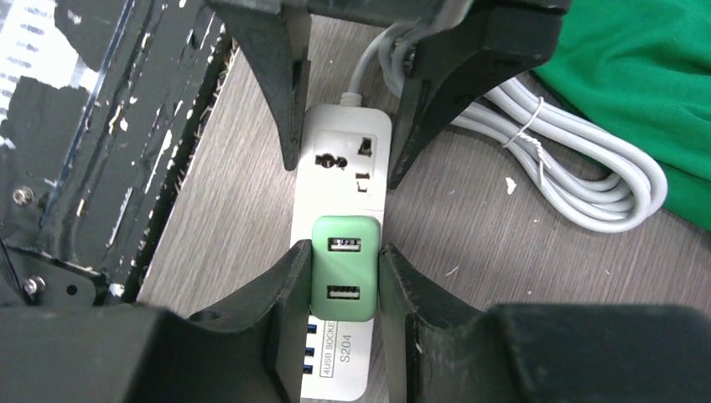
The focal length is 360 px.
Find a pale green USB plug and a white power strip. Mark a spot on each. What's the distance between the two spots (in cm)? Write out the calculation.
Pale green USB plug: at (344, 234), depth ≈ 13.4 cm
White power strip: at (341, 189), depth ≈ 19.4 cm
Offset across the image ≈ 2.0 cm
Depth offset = 19.4 - 13.4 = 6.0 cm
Total distance = sqrt(offset across the image^2 + depth offset^2) = sqrt(2.0^2 + 6.0^2) = 6.3 cm
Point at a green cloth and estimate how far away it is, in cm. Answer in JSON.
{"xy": [628, 69], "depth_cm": 19.5}
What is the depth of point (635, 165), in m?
0.191
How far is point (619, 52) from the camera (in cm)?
19.6
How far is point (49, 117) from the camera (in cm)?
21.9
